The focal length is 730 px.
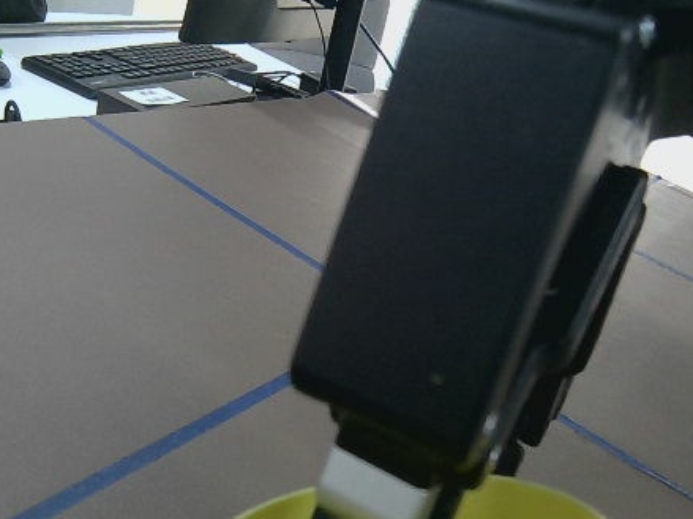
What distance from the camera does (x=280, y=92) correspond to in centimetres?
118.1

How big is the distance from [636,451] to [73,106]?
0.835m

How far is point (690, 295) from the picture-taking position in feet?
2.523

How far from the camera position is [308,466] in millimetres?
397

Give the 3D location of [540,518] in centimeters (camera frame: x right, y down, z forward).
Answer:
(3.8, 5.1, 14.2)

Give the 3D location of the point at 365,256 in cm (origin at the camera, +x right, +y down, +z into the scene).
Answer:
(0.3, 0.0, 10.1)

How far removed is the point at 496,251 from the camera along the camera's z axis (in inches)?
3.75

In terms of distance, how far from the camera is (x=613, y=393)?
0.550 m

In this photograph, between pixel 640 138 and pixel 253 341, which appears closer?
pixel 640 138

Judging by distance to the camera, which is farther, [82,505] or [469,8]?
[82,505]

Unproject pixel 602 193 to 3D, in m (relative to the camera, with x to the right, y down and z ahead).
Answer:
(0.044, -0.011, 0.127)

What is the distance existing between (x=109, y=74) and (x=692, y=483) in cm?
95.5

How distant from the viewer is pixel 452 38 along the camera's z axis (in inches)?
3.92

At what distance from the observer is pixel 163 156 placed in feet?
2.315

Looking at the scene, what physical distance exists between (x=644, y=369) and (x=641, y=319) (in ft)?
0.322

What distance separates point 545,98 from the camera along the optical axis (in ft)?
0.313

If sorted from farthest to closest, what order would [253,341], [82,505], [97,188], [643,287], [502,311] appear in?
[643,287] > [97,188] > [253,341] > [82,505] > [502,311]

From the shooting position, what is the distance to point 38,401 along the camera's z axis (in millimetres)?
386

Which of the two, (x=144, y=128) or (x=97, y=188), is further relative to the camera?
(x=144, y=128)

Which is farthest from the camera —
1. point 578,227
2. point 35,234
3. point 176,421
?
point 35,234

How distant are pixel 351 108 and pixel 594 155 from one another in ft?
3.087

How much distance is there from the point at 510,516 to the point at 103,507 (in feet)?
0.818

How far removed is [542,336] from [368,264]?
3.9 centimetres
